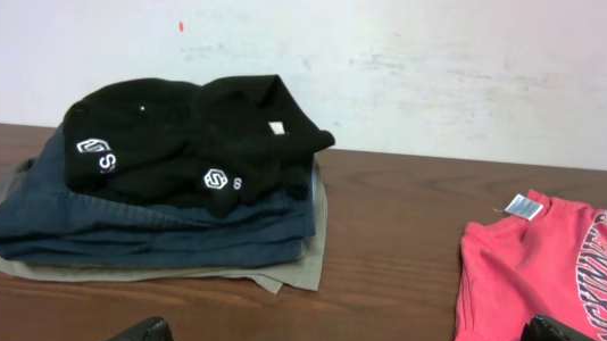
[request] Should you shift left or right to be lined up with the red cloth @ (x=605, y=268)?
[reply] right
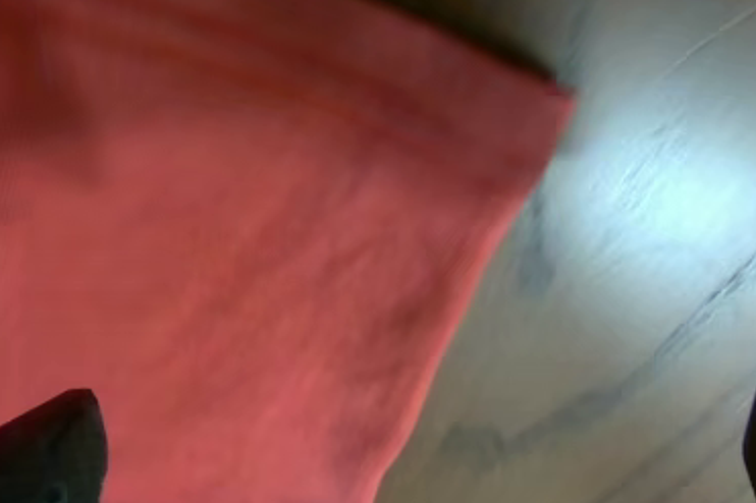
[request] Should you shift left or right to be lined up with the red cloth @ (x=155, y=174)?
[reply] left
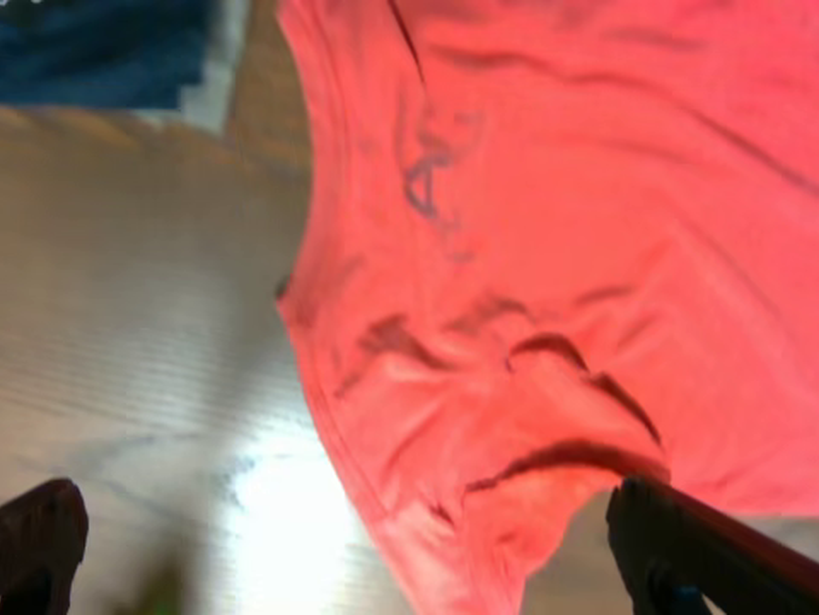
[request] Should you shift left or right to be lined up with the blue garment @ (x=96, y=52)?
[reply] left
